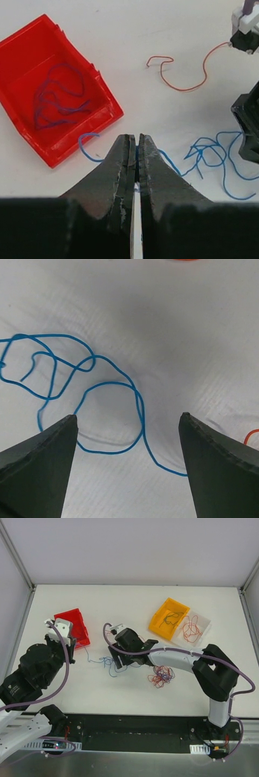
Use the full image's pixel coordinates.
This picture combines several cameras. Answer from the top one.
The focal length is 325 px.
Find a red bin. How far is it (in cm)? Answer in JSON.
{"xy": [11, 43], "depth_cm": 45.2}
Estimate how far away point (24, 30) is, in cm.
45.4
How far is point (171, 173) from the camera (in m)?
0.10
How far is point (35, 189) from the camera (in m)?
0.43
